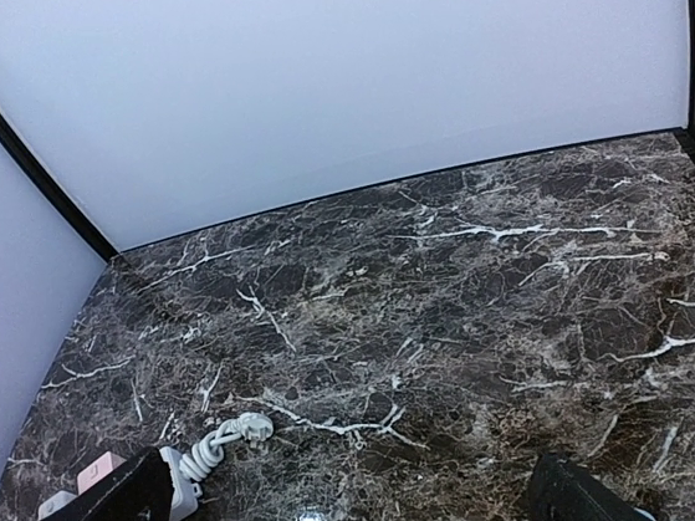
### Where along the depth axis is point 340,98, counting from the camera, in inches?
Approx. 22.5in.

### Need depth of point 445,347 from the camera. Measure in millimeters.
Approx. 402mm.

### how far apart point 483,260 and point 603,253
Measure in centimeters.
Approx. 13.5cm.

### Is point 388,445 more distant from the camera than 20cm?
Yes.

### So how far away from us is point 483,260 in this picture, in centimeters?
Approx. 45.6cm.

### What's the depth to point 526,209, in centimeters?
Approx. 48.0cm.

